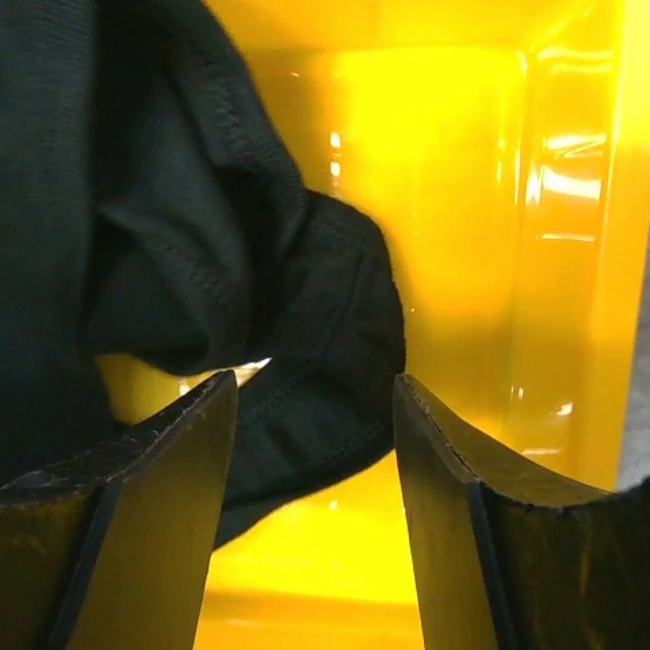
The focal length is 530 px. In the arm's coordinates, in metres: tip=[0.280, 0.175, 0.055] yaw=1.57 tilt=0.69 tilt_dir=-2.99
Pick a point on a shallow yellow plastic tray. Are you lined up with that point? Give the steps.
Shallow yellow plastic tray: at (490, 129)
Where the gripper would land if lowered straight down: (323, 366)
Offset right in the image ≈ 0.051 m
Offset up in the image ≈ 0.075 m
Image right, in the arm's axes = (cos(yaw), sin(yaw)) = (cos(1.57), sin(1.57)) = (0.001, 1.000)
Image up, in the arm's axes = (-sin(yaw), cos(yaw)) = (-1.000, 0.001)
Move = offset right · image right + offset up · image up = 0.051 · (0.001, 1.000) + 0.075 · (-1.000, 0.001) = (-0.075, 0.051) m
Goal = tip + move = (0.280, 0.175) + (-0.075, 0.051) = (0.205, 0.226) m
Length of the move = √((-0.075)² + 0.051²) = 0.091 m
Lined up (within 0.02 m)? 0.091 ≥ 0.02, so no
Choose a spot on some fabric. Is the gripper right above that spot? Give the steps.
Fabric: at (96, 192)
Where the gripper would land if lowered straight down: (323, 366)
Offset right in the image ≈ -0.058 m
Offset up in the image ≈ 0.054 m
Image right, in the arm's axes = (cos(yaw), sin(yaw)) = (cos(1.57), sin(1.57)) = (0.001, 1.000)
Image up, in the arm's axes = (-sin(yaw), cos(yaw)) = (-1.000, 0.001)
Move = offset right · image right + offset up · image up = -0.058 · (0.001, 1.000) + 0.054 · (-1.000, 0.001) = (-0.054, -0.058) m
Goal = tip + move = (0.280, 0.175) + (-0.054, -0.058) = (0.226, 0.117) m
Length of the move = √((-0.054)² + (-0.058)²) = 0.079 m
Lined up (within 0.02 m)? 0.079 ≥ 0.02, so no
